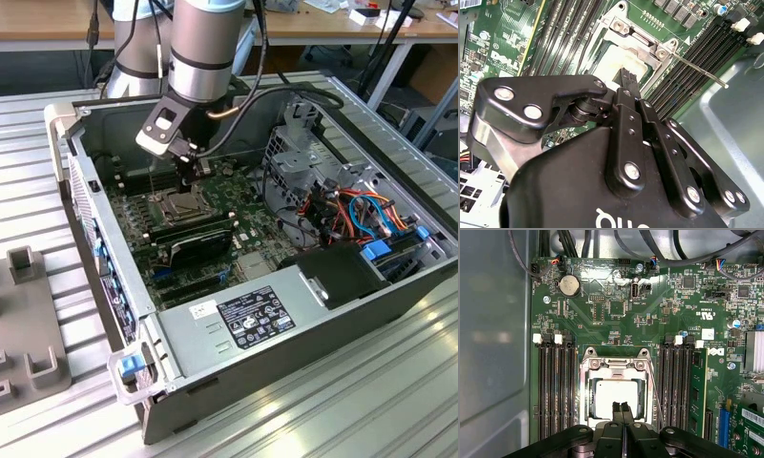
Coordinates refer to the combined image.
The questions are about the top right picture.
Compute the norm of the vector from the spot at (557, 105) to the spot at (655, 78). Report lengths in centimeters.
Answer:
12.5 cm
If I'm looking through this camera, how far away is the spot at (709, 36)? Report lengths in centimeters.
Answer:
16.7 cm
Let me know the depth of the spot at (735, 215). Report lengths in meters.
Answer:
0.089 m
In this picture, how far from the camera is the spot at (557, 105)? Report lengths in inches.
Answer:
3.7 in
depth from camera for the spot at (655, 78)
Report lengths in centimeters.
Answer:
19.2 cm
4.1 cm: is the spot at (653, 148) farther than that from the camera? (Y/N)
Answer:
Y
